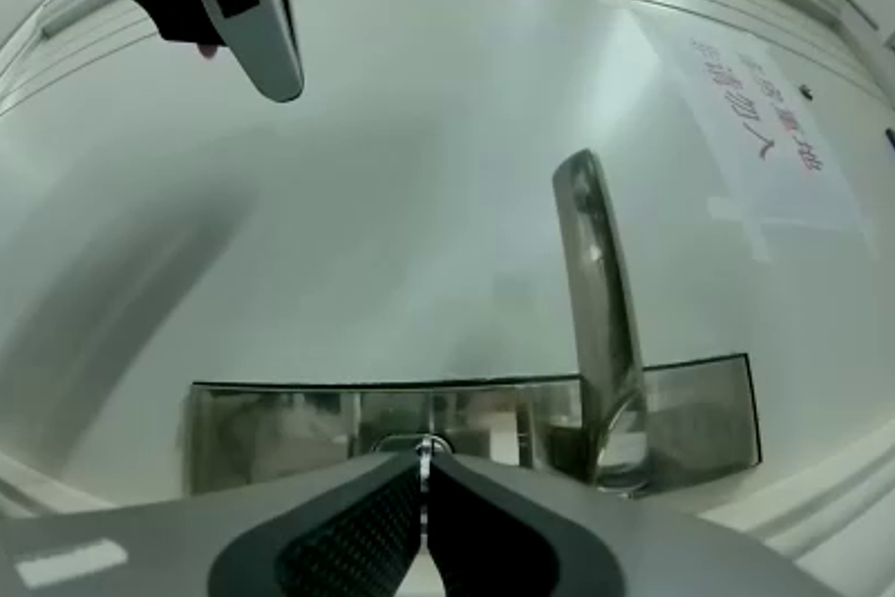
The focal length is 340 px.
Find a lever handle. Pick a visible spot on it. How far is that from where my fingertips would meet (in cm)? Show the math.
Where the fingertips would meet: at (420, 443), depth ≈ 10.7 cm
Lever handle: at (589, 282), depth ≈ 11.8 cm
Forward = object depth − fingertip depth = 11.8 − 10.7 = 1.1 cm
Right of the fingertips ≈ 6.1 cm
Down from the fingertips ≈ -5.4 cm
Total distance = √(forward² + right² + down²) = √(1.1² + 6.1² + (-5.4)²) = 8.2 cm
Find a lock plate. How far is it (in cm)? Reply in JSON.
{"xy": [265, 434], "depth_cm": 15.6}
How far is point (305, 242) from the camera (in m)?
0.196
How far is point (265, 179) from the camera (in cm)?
21.3
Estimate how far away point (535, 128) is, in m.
0.226
